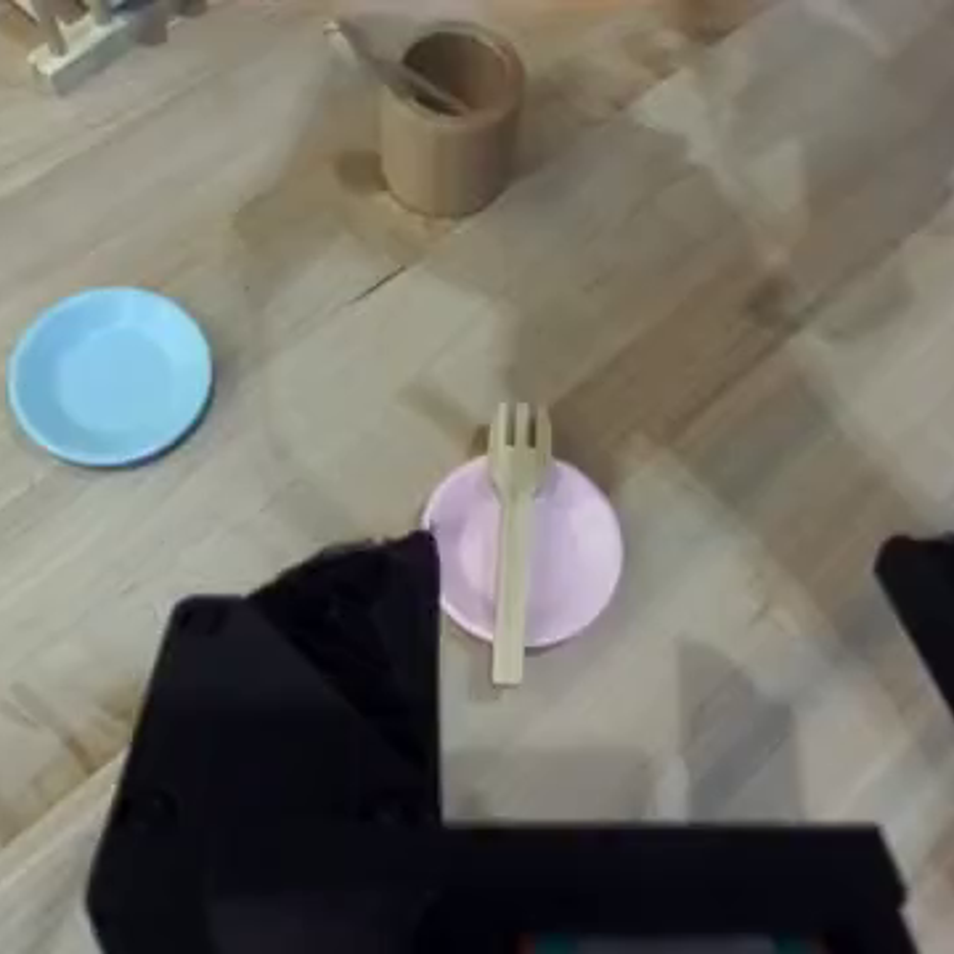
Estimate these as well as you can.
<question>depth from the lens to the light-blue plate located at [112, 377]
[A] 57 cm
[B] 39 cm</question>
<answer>[B]</answer>
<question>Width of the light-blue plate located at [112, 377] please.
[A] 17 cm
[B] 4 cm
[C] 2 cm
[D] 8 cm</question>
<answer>[D]</answer>
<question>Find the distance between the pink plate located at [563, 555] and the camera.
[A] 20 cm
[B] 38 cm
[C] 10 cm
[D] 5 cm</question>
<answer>[B]</answer>
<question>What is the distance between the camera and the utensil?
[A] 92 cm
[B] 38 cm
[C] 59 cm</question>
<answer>[B]</answer>
